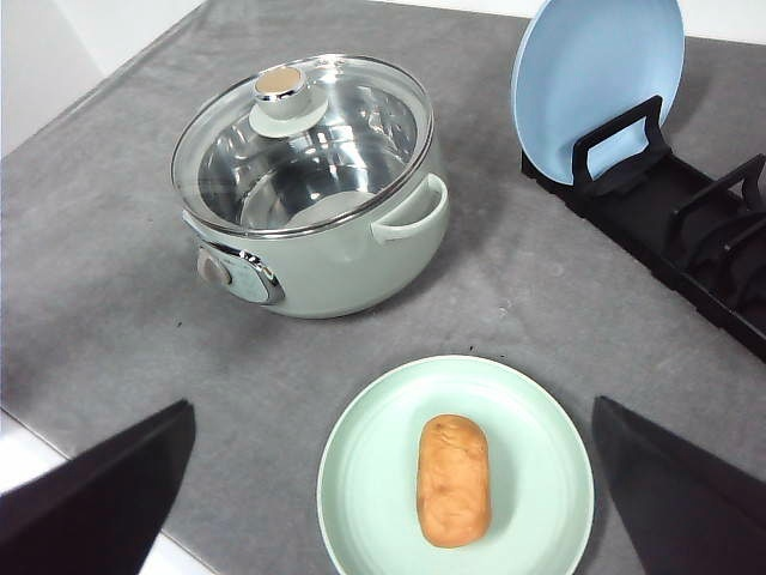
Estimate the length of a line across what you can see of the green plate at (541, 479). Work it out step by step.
Real size ≈ 19.9 cm
Opposite edges: (321, 465), (589, 465)
Apparent size = 589 - 321 = 268 px
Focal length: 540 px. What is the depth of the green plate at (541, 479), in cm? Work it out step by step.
Distance = focal length × real size / apparent size = 540 × 19.9 / 268 = 40.1 cm
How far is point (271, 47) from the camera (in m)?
0.868
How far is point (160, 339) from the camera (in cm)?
55.2
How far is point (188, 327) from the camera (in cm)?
55.6
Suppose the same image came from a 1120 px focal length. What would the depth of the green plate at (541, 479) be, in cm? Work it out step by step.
Distance = focal length × real size / apparent size = 1120 × 19.9 / 268 = 83.2 cm
